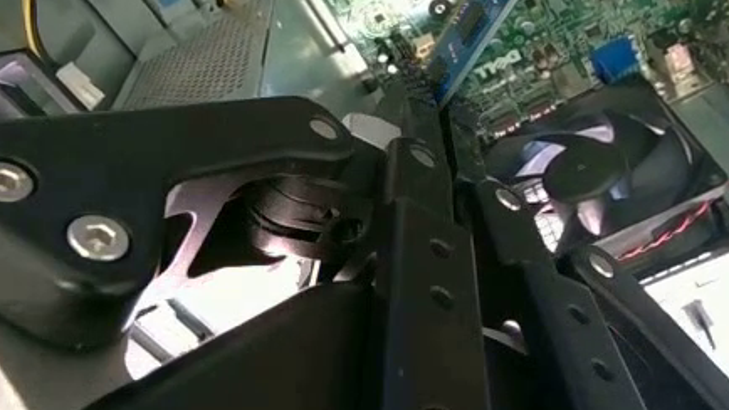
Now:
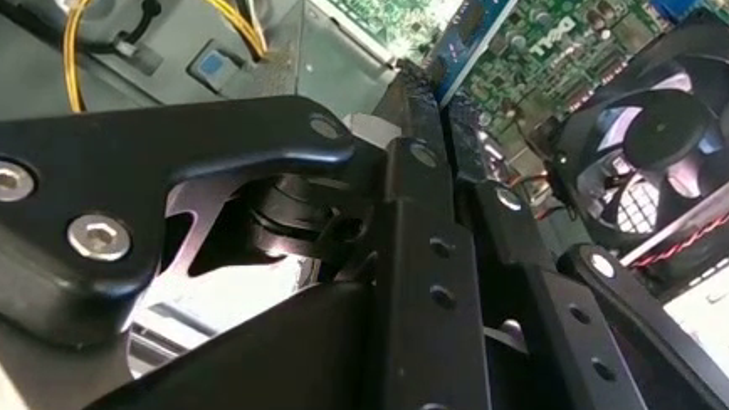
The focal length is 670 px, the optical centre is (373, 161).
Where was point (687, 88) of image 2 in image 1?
[608, 139]
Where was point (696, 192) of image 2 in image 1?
[597, 231]
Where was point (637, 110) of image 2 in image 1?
[560, 148]
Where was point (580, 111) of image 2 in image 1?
[507, 138]
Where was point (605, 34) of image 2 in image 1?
[545, 74]
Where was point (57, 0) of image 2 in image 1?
out of view
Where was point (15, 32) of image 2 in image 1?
out of view
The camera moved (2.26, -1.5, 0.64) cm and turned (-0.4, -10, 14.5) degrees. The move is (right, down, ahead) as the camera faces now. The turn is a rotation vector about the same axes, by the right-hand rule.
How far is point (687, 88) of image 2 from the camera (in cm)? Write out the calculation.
Match in image 1: (608, 139)
Lens distortion: small
Without the rotation = (608, 139) rotated by (0.4, 10, -14.5) degrees = (733, 54)
Shift in x = 733 - 687 = 46 px
Pixels from centre = 733 - 373 = 360 px
Depth = (focal length * move right - pixels from centre * move ahead) / shift = (670 * 2.26 - 360 * 0.64) / 46 = (1514.2 - 230.4) / 46 = 1283.8 / 46 = 27.9 cm
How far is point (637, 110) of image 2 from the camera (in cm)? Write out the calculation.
Match in image 1: (560, 148)
Lens distortion: small
Without the rotation = (560, 148) rotated by (0.4, 10, -14.5) degrees = (682, 77)
Shift in x = 682 - 637 = 45 px
Pixels from centre = 682 - 373 = 309 px
Depth = (focal length * move right - pixels from centre * move ahead) / shift = (670 * 2.26 - 309 * 0.64) / 45 = (1514.2 - 197.76) / 45 = 1316.44 / 45 = 29.3 cm
